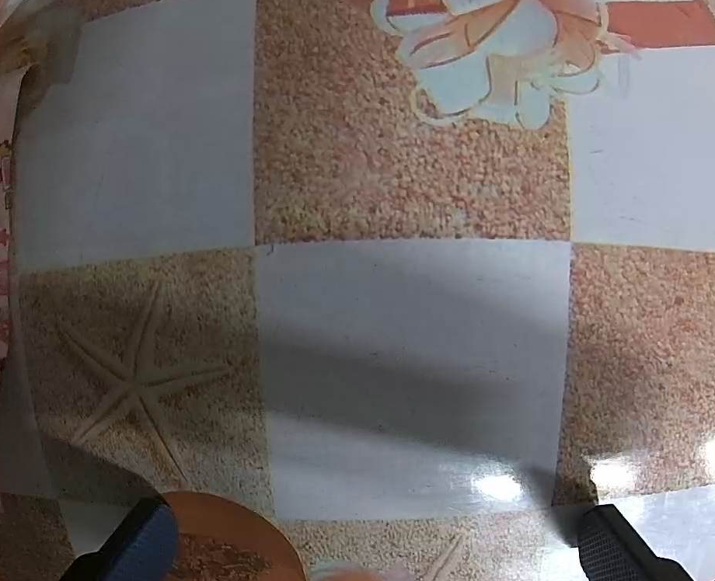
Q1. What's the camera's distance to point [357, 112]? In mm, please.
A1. 94 mm

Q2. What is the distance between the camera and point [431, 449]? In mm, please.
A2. 100 mm

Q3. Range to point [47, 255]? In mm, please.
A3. 100 mm

